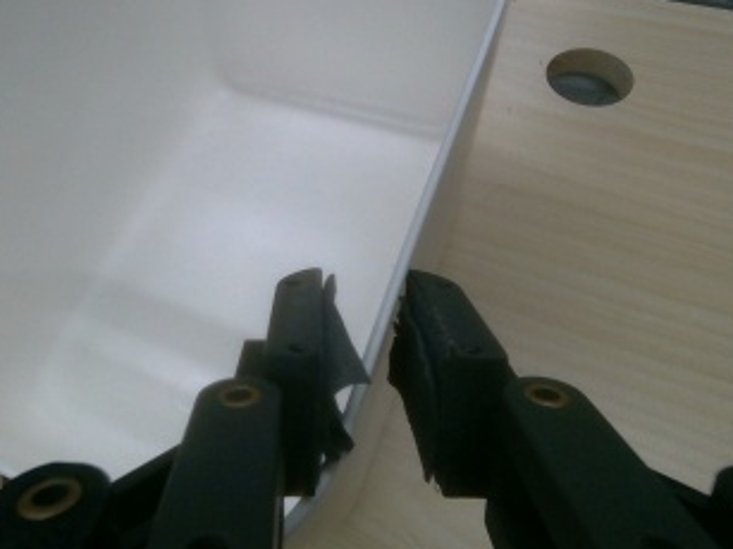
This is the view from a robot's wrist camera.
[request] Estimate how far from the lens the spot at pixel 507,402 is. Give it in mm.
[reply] about 71 millimetres
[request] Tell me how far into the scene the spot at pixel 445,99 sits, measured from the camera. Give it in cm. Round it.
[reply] about 28 centimetres
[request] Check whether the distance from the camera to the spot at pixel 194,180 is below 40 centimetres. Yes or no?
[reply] yes
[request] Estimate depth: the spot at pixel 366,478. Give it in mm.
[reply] about 216 millimetres
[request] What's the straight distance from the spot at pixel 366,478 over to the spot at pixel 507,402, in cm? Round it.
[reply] about 16 centimetres
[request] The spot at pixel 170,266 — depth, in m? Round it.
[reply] about 0.26 metres
